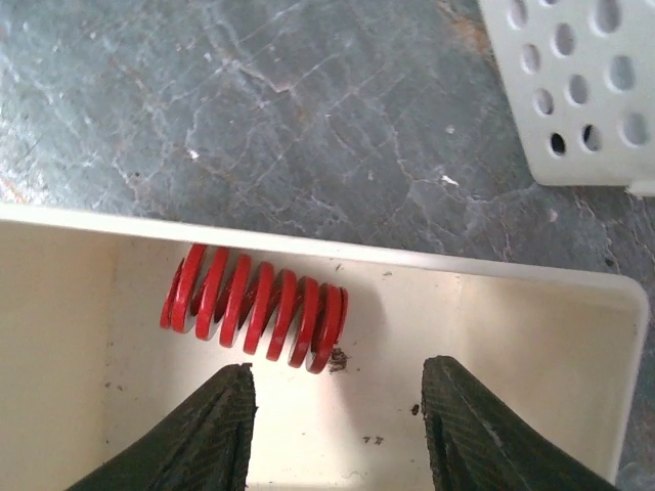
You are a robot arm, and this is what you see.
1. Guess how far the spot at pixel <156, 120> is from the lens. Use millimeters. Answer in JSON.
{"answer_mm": 135}
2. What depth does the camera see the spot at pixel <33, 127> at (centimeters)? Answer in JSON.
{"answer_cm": 13.0}
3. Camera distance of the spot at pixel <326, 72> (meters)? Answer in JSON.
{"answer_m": 0.141}
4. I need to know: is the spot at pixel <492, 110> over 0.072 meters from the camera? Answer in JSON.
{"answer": true}
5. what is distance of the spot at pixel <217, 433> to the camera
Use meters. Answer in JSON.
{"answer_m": 0.070}
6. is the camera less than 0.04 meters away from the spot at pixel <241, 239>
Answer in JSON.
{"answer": false}
